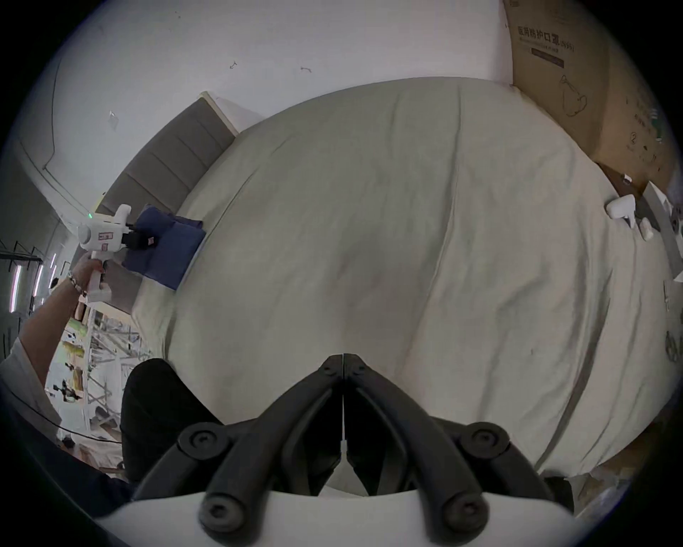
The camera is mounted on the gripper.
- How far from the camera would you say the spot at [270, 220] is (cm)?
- 35.5 cm.
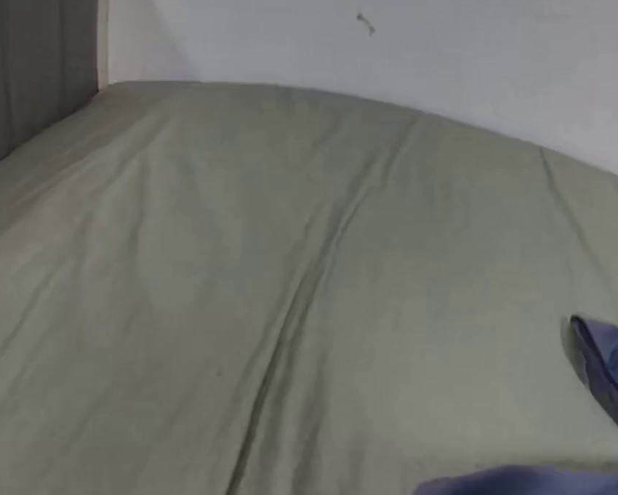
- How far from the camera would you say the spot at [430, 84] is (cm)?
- 87.2 cm.
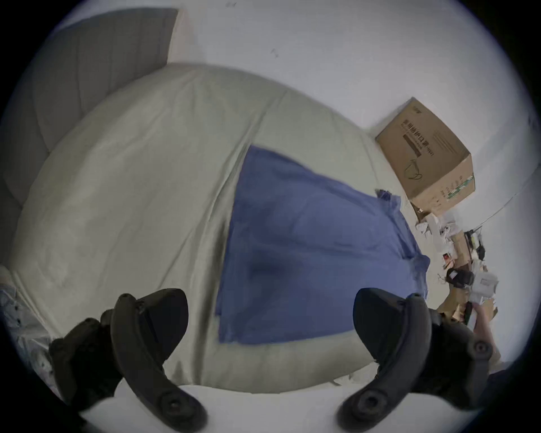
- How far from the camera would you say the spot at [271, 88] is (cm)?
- 62.4 cm.
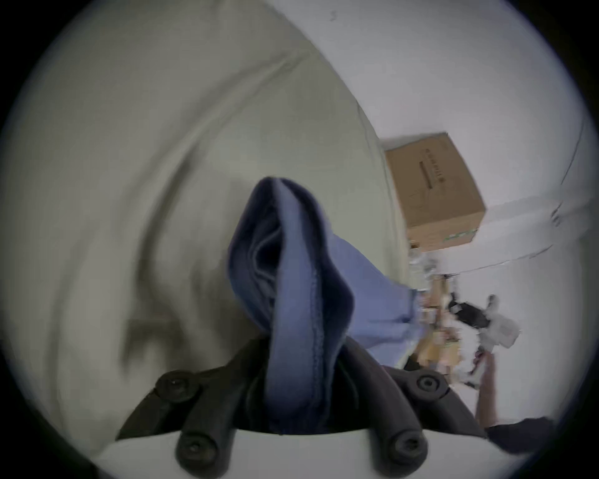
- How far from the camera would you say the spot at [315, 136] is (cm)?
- 21.5 cm.
